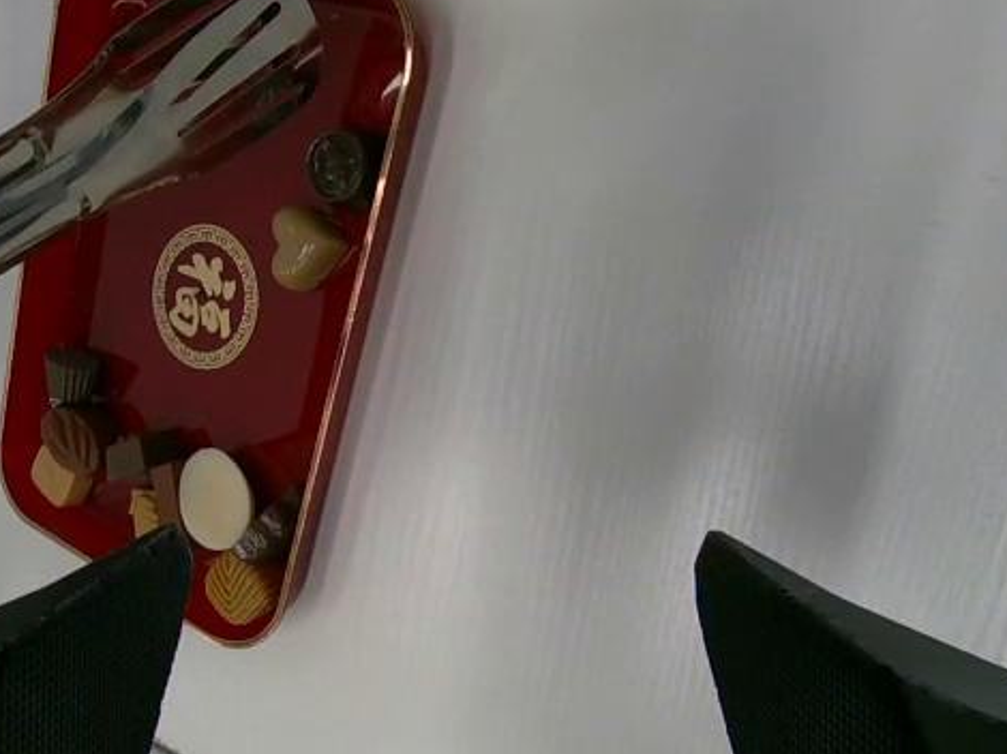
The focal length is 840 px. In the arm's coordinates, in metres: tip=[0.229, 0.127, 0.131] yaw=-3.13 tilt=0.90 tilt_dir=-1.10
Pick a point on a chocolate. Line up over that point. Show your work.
Chocolate: at (73, 369)
Going straight down, the gripper lands at: (637, 475)
Gap right in the picture ≈ -0.232 m
Gap up in the picture ≈ 0.031 m
Picture right, in the arm's axes = (cos(yaw), sin(yaw)) = (cos(-3.13), sin(-3.13)) = (-1.000, -0.012)
Picture up, in the arm's axes = (-sin(yaw), cos(yaw)) = (0.012, -1.000)
Move = gap right * picture right + gap up * picture up = -0.232 * (-1.000, -0.012) + 0.031 * (0.012, -1.000) = (0.232, -0.028) m
Goal = tip + move = (0.229, 0.127) + (0.232, -0.028) = (0.461, 0.099) m
Length of the move = sqrt(0.232^2 + (-0.028)^2) = 0.234 m
Already lined up (within 0.02 m)? 0.234 >= 0.02, so no
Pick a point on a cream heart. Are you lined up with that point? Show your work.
Cream heart: at (311, 243)
Going straight down, the gripper lands at: (637, 475)
Gap right in the picture ≈ -0.110 m
Gap up in the picture ≈ 0.074 m
Picture right, in the arm's axes = (cos(yaw), sin(yaw)) = (cos(-3.13), sin(-3.13)) = (-1.000, -0.012)
Picture up, in the arm's axes = (-sin(yaw), cos(yaw)) = (0.012, -1.000)
Move = gap right * picture right + gap up * picture up = -0.110 * (-1.000, -0.012) + 0.074 * (0.012, -1.000) = (0.111, -0.073) m
Goal = tip + move = (0.229, 0.127) + (0.111, -0.073) = (0.340, 0.054) m
Length of the move = sqrt(0.111^2 + (-0.073)^2) = 0.133 m
Lined up (within 0.02 m)? 0.133 >= 0.02, so no
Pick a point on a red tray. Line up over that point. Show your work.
Red tray: at (273, 408)
Going straight down, the gripper lands at: (637, 475)
Gap right in the picture ≈ -0.138 m
Gap up in the picture ≈ 0.017 m
Picture right, in the arm's axes = (cos(yaw), sin(yaw)) = (cos(-3.13), sin(-3.13)) = (-1.000, -0.012)
Picture up, in the arm's axes = (-sin(yaw), cos(yaw)) = (0.012, -1.000)
Move = gap right * picture right + gap up * picture up = -0.138 * (-1.000, -0.012) + 0.017 * (0.012, -1.000) = (0.138, -0.015) m
Goal = tip + move = (0.229, 0.127) + (0.138, -0.015) = (0.367, 0.112) m
Length of the move = sqrt(0.138^2 + (-0.015)^2) = 0.139 m
Already lined up (within 0.02 m)? 0.139 >= 0.02, so no
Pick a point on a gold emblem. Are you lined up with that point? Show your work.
Gold emblem: at (206, 279)
Going straight down, the gripper lands at: (637, 475)
Gap right in the picture ≈ -0.169 m
Gap up in the picture ≈ 0.066 m
Picture right, in the arm's axes = (cos(yaw), sin(yaw)) = (cos(-3.13), sin(-3.13)) = (-1.000, -0.012)
Picture up, in the arm's axes = (-sin(yaw), cos(yaw)) = (0.012, -1.000)
Move = gap right * picture right + gap up * picture up = -0.169 * (-1.000, -0.012) + 0.066 * (0.012, -1.000) = (0.170, -0.064) m
Goal = tip + move = (0.229, 0.127) + (0.170, -0.064) = (0.399, 0.063) m
Length of the move = sqrt(0.170^2 + (-0.064)^2) = 0.182 m
Lined up (within 0.02 m)? 0.182 >= 0.02, so no
